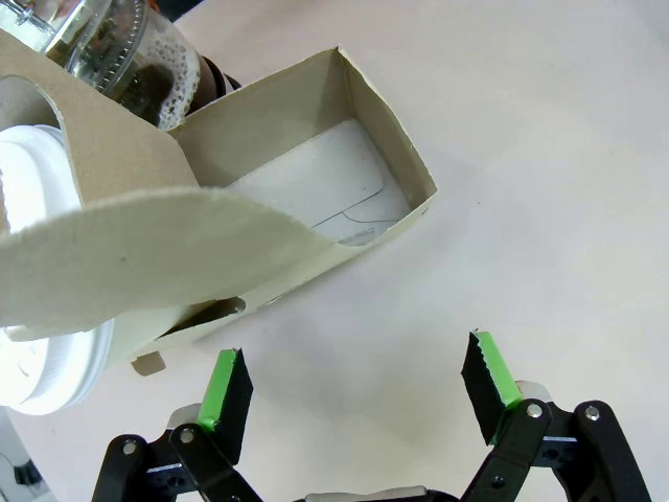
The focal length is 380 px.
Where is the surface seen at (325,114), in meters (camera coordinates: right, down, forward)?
(-0.005, -0.089, 0.226)

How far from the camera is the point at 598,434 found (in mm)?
72

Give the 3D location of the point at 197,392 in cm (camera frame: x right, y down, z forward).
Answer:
(-10.0, 9.9, 25.2)

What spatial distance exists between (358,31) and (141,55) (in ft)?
0.539

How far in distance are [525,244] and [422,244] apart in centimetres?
6.9

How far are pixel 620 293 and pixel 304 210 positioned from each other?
0.752 feet

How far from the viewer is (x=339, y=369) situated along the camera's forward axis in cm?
23.8

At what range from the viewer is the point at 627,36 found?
8.47 inches

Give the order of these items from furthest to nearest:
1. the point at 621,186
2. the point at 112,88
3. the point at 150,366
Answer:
the point at 150,366 > the point at 621,186 > the point at 112,88

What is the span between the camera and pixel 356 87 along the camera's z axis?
193 mm

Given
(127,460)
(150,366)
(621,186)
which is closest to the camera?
(127,460)

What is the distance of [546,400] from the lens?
0.093m

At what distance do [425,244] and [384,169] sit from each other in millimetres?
55

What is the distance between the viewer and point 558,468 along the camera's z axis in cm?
8.3

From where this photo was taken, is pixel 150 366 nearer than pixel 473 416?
No

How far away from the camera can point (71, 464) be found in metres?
0.268

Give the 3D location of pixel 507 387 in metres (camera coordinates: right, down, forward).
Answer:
(0.051, 0.038, 0.099)

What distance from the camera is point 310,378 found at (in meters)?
0.240

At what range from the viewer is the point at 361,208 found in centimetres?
24.2

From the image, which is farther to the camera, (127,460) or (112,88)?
(112,88)

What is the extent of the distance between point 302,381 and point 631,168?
0.283m

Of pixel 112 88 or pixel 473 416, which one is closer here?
pixel 112 88

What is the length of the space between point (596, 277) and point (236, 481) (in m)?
0.248
